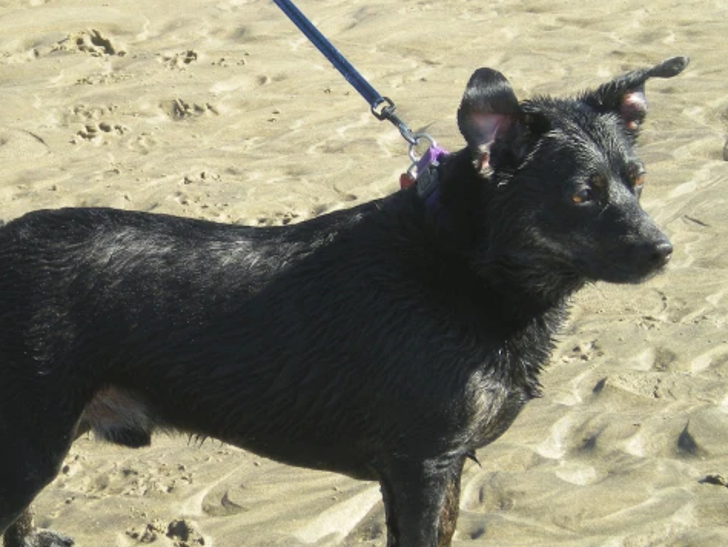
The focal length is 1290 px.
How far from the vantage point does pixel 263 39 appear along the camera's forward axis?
866cm

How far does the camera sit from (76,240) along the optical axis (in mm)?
3672

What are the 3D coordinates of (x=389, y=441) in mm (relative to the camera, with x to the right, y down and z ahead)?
(71, 470, 3604)

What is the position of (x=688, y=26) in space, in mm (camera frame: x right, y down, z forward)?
(2217, -1682, 8862)

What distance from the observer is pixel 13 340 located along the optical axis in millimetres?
3531

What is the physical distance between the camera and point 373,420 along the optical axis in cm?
360

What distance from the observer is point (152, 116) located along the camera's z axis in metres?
7.59

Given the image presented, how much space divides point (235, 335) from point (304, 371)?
22cm

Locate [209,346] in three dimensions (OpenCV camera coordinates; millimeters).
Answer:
(-431, 204, 3599)

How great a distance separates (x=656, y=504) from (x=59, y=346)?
6.63 ft

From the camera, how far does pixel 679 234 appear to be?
6.19m

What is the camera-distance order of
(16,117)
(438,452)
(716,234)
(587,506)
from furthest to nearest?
1. (16,117)
2. (716,234)
3. (587,506)
4. (438,452)

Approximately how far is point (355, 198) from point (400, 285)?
294 centimetres

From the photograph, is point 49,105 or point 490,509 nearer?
point 490,509

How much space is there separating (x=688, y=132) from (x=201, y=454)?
3745mm

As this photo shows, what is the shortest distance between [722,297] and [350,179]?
6.76 ft

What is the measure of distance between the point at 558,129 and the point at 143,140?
413cm

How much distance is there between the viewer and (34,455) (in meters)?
3.57

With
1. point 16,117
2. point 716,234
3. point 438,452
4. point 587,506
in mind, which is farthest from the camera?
point 16,117

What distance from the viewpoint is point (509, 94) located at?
3429 millimetres

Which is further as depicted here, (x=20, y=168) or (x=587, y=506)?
(x=20, y=168)

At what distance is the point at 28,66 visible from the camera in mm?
8169

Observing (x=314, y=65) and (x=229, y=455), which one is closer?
(x=229, y=455)
